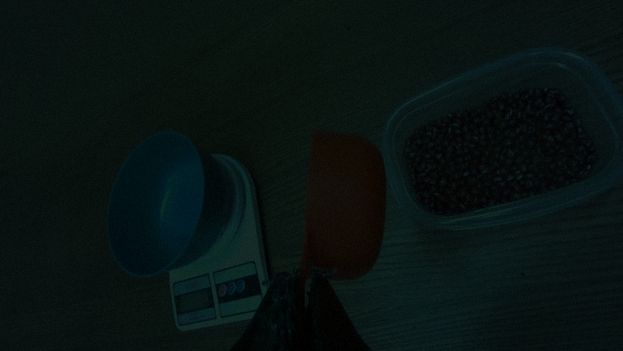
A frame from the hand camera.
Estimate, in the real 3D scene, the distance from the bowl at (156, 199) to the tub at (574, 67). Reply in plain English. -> Straight-line distance, the bowl at (156, 199) to the tub at (574, 67): 46.5 cm.
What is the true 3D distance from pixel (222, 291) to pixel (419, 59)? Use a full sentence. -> The segment joining pixel (222, 291) and pixel (419, 59) has a length of 35.7 cm.
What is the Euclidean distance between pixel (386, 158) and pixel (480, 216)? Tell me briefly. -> The straight-line distance between pixel (386, 158) and pixel (480, 216) is 8.3 cm.
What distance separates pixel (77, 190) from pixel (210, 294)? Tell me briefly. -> Going straight from pixel (77, 190) to pixel (210, 294) covers 44.7 cm.
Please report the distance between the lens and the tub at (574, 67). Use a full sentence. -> From the lens, the tub at (574, 67) is about 22.4 cm away.
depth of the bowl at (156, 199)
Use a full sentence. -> Relative to the camera, the bowl at (156, 199) sits at a depth of 43.3 cm.
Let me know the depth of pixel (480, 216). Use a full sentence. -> The estimated depth of pixel (480, 216) from the camera is 22.6 cm.
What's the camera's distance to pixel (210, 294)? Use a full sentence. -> From the look of it, pixel (210, 294) is 39.2 cm from the camera.
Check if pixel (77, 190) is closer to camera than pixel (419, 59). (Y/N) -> N
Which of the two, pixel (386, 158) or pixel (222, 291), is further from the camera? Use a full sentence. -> Of pixel (386, 158) and pixel (222, 291), the one sitting further away is pixel (222, 291).
